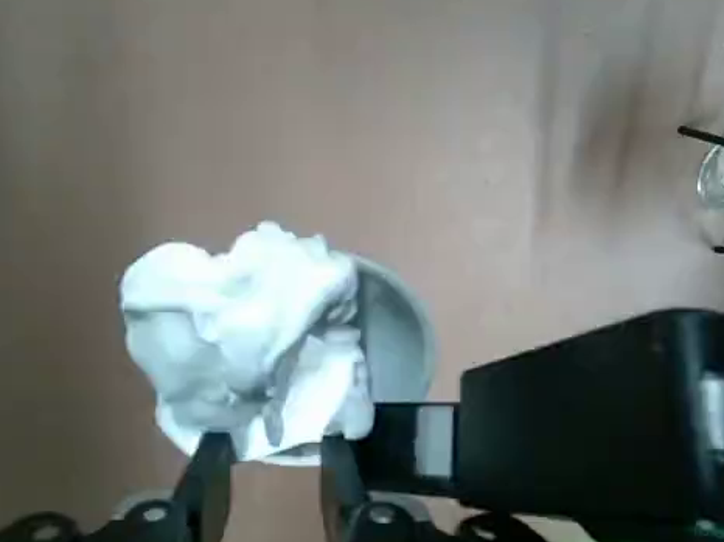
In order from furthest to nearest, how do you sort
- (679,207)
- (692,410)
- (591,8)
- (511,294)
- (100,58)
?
1. (679,207)
2. (511,294)
3. (591,8)
4. (100,58)
5. (692,410)

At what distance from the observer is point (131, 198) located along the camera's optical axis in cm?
31.4

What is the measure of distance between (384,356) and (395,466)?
3.5 centimetres

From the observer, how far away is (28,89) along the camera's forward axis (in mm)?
279

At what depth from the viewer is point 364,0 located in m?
0.324

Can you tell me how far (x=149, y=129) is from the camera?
0.306 m

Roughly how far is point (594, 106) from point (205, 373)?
346mm

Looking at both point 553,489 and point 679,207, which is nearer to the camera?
point 553,489

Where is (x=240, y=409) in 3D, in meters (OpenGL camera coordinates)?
(-0.029, -0.033, -0.142)

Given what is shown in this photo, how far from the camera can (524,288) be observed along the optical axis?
0.429 metres

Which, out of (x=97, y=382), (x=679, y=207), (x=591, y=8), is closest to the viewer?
(x=97, y=382)

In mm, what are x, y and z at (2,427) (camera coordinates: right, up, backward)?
(-207, -90, -329)

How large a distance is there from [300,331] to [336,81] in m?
0.229

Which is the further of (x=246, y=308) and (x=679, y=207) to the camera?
(x=679, y=207)

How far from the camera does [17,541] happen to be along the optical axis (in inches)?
3.77

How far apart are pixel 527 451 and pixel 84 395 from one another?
30.4 cm

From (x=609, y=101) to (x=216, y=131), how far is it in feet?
0.835

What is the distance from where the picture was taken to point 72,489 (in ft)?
1.173

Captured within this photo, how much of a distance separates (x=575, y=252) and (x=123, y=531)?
0.388 metres

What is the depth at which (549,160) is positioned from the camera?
40.1 cm

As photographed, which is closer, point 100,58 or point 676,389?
point 676,389

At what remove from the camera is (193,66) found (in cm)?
30.4

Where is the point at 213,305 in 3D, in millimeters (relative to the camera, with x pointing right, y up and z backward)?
(-33, -8, -134)
